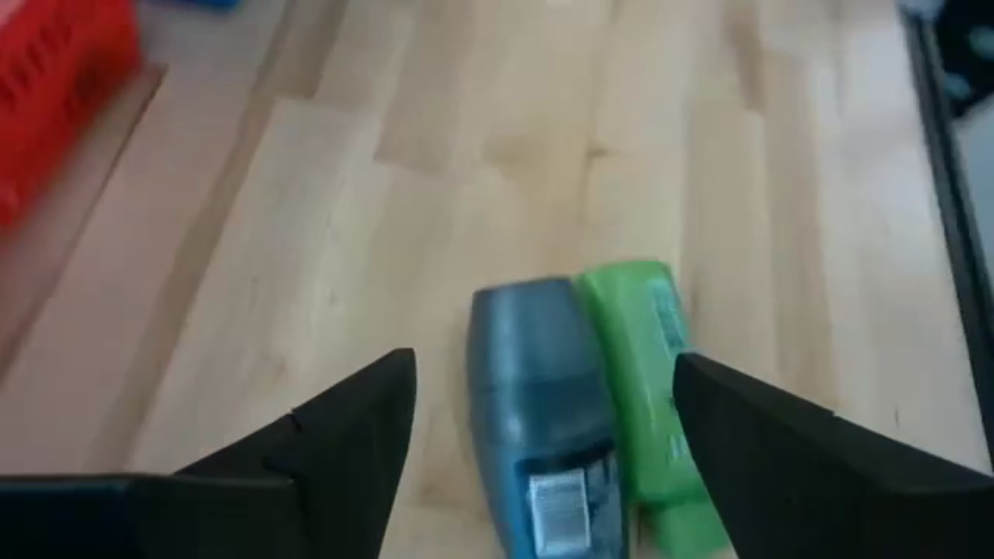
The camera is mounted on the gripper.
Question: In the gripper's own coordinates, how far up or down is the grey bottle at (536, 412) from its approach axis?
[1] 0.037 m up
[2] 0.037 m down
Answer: 2

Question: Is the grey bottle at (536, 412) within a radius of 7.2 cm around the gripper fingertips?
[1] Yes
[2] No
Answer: 1

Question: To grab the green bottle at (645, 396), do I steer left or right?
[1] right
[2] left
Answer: 1

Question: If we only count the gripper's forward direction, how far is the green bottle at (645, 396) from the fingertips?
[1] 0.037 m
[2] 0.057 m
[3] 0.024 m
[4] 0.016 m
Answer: 2

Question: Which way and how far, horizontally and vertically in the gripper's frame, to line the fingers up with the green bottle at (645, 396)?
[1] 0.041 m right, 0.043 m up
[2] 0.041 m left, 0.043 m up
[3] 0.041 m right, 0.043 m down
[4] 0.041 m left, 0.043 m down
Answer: 3

